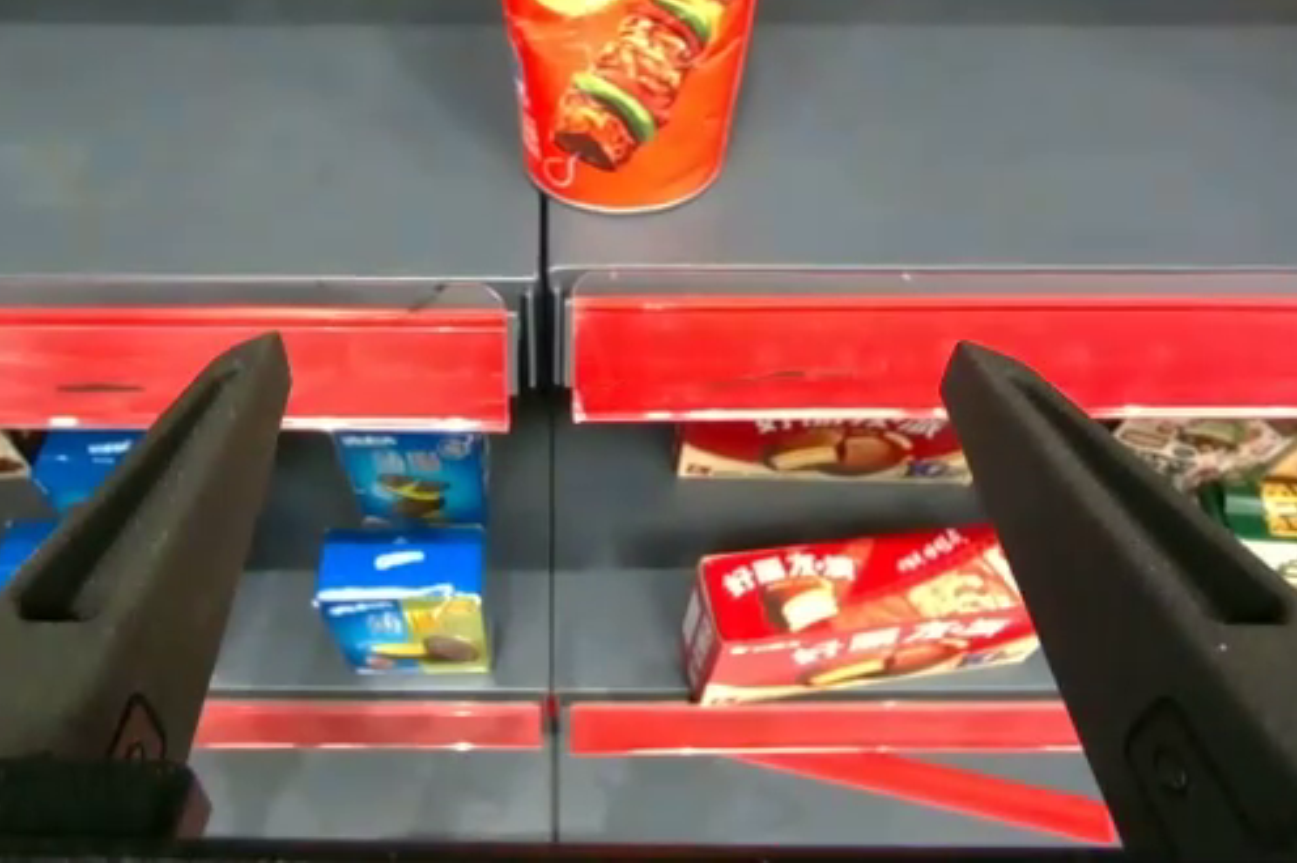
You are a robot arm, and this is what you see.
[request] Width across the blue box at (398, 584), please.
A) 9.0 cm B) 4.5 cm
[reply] A
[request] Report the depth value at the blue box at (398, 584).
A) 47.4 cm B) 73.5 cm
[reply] A
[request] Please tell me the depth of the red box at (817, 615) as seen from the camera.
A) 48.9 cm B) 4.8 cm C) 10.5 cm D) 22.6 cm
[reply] A
